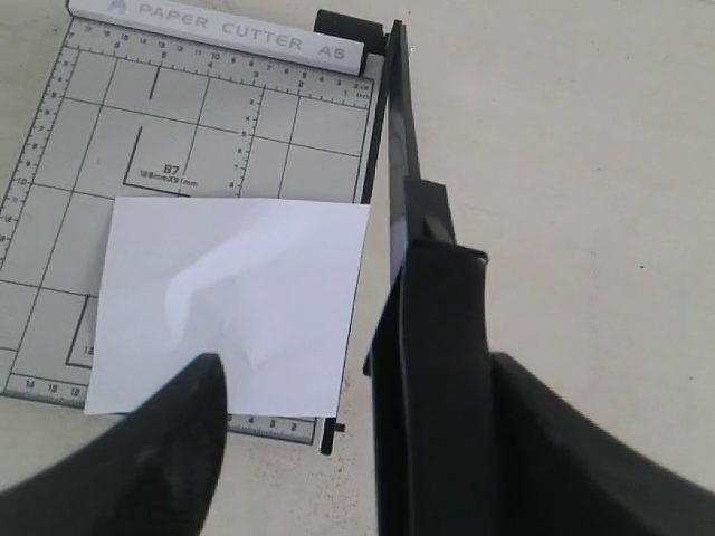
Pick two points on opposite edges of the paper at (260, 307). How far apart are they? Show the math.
True span ≈ 12.0 cm
Endpoints: (99, 305), (351, 309)
Apparent span = √((351 − 99)² + (309 − 305)²) = 252 px
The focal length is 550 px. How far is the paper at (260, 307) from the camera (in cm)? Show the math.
Distance = focal length × true span / apparent span = 550 × 12.0 / 252 = 26.2 cm
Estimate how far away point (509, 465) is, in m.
0.099
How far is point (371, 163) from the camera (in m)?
0.300
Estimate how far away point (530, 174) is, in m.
0.353
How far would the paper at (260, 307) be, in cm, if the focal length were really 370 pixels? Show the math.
Distance = focal length × true span / apparent span = 370 × 12.0 / 252 = 17.6 cm
